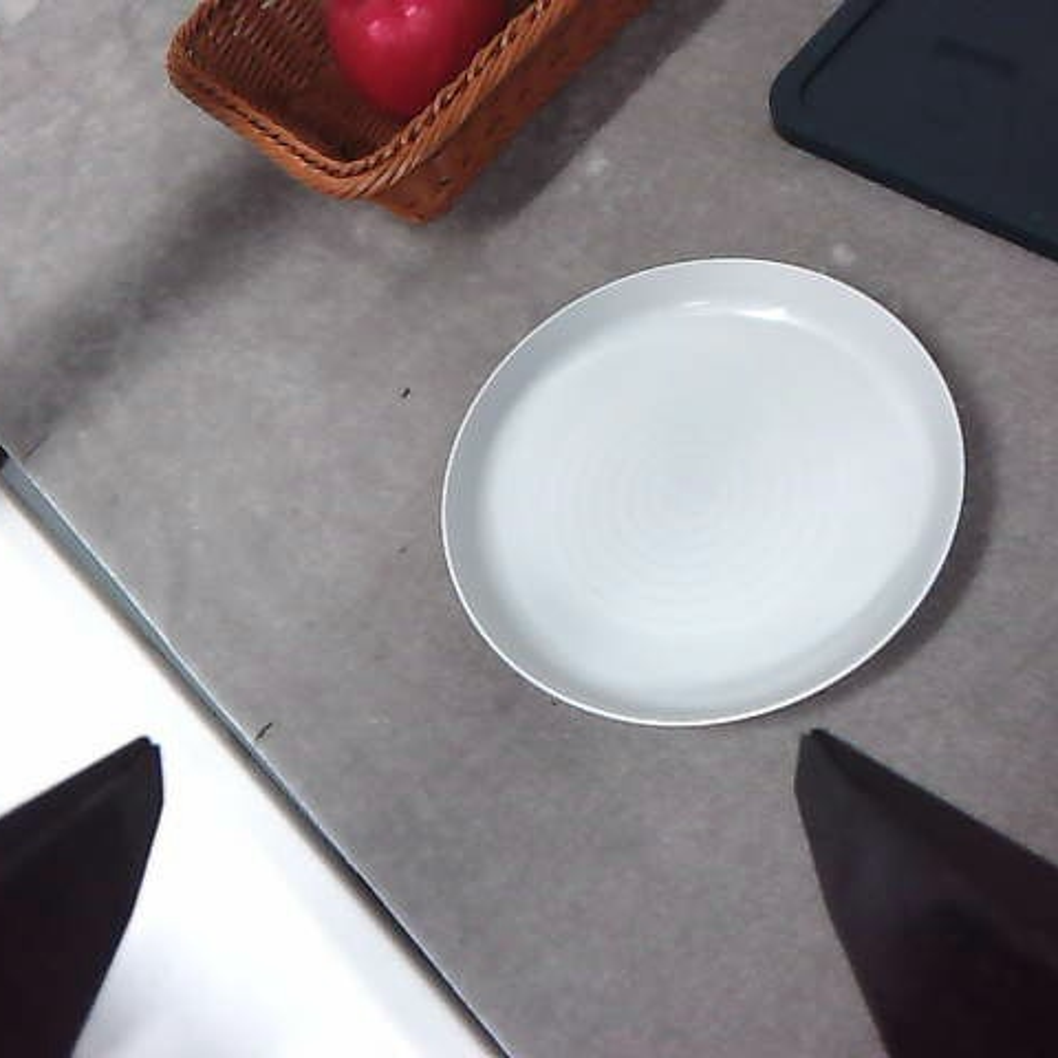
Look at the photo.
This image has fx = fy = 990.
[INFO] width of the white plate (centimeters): 18.6
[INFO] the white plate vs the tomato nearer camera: white plate
